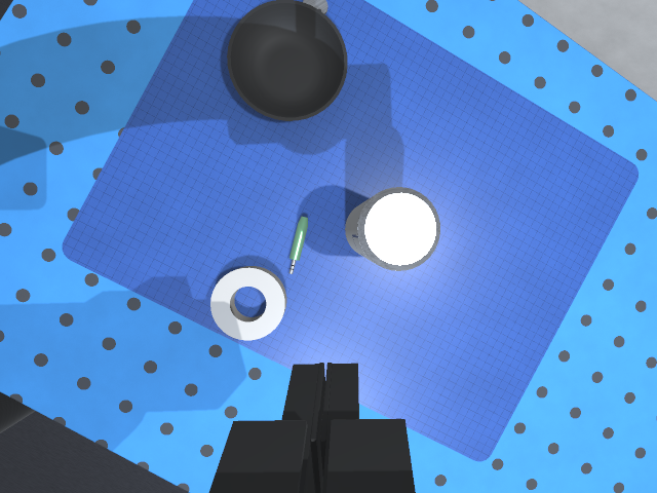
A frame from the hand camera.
Need to know how much deeper the plug at column 298, row 241 is than the can at column 394, row 229. Answer in centimetres. Number only.
12.4
Need to know how much deeper the spot at column 204, row 457 is than the spot at column 391, row 240. Answer in centimetres. Number only.
14.1
Check whether the distance from the camera to the spot at column 638, row 450 exceeds 30 cm.
yep
